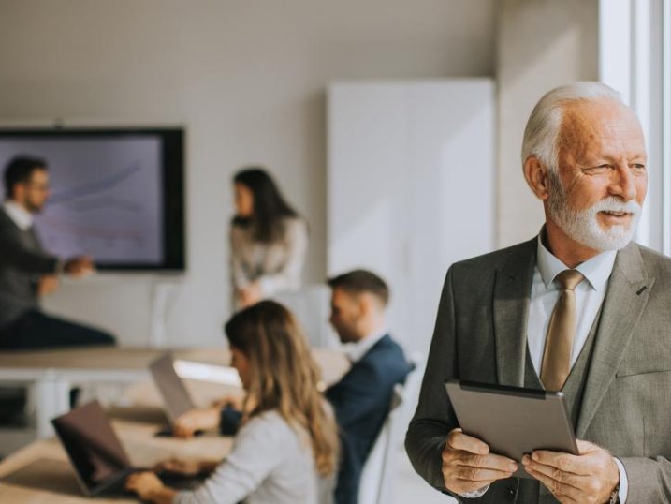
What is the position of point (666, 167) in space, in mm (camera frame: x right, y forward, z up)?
(899, 2470, 230)

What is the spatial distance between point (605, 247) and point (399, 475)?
3882 millimetres

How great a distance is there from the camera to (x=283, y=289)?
16.5ft

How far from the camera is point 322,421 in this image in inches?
101

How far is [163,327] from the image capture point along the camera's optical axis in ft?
23.5

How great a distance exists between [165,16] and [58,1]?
2.84 ft

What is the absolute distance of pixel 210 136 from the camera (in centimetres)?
707

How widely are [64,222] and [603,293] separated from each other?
20.6 ft

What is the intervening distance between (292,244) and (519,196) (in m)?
1.53

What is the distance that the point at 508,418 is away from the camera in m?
1.25

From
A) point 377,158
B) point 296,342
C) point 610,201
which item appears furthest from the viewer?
point 377,158

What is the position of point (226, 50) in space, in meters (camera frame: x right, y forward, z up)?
(-0.82, 7.04, 1.52)

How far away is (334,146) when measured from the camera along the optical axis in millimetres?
6354

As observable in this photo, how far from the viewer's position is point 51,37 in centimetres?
727

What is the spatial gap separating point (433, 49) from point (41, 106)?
305 centimetres

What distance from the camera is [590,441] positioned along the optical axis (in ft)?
4.51

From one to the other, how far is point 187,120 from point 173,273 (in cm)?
116

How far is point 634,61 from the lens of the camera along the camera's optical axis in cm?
294

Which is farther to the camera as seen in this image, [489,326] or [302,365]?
[302,365]

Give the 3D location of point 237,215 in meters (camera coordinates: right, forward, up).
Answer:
(-0.54, 5.18, 0.20)

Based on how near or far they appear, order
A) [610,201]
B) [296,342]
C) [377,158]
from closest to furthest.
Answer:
[610,201] → [296,342] → [377,158]

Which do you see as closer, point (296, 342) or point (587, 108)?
point (587, 108)
